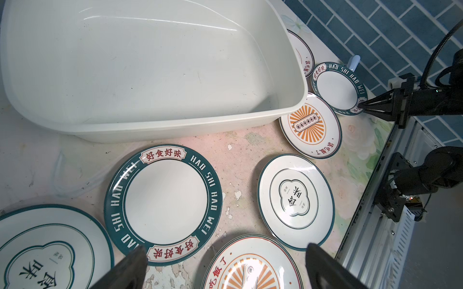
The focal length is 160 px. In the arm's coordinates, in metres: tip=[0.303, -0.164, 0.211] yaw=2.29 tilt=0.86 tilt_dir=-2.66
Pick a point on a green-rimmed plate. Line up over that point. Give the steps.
Green-rimmed plate: pixel (163, 201)
Where the gripper would land: (192, 234)
Gap right in the image ≈ -0.052 m
Gap up in the image ≈ 0.050 m
Image right, in the arm's axes = (cos(yaw), sin(yaw)) = (cos(2.29), sin(2.29)) = (-0.659, 0.752)
Image up, in the arm's axes = (-sin(yaw), cos(yaw)) = (-0.752, -0.659)
Move = gap right * image right + gap up * image up = -0.052 * (-0.659, 0.752) + 0.050 * (-0.752, -0.659) = (-0.003, -0.072) m
New position = tip + move = (0.303, -0.164) + (-0.003, -0.072) = (0.300, -0.236) m
Length of the move = sqrt((-0.003)^2 + (-0.072)^2) = 0.072 m
Lined up before the move (within 0.02 m)? 0.072 >= 0.02, so no
